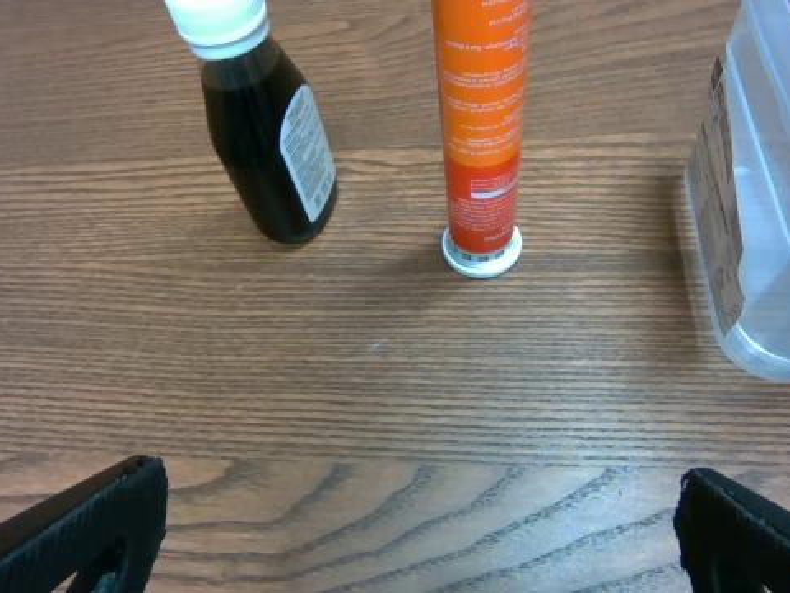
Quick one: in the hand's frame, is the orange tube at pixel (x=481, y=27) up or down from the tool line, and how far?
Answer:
7.5 cm up
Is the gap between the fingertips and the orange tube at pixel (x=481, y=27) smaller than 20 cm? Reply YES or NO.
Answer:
YES
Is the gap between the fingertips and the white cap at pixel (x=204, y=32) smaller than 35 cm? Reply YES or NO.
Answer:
YES
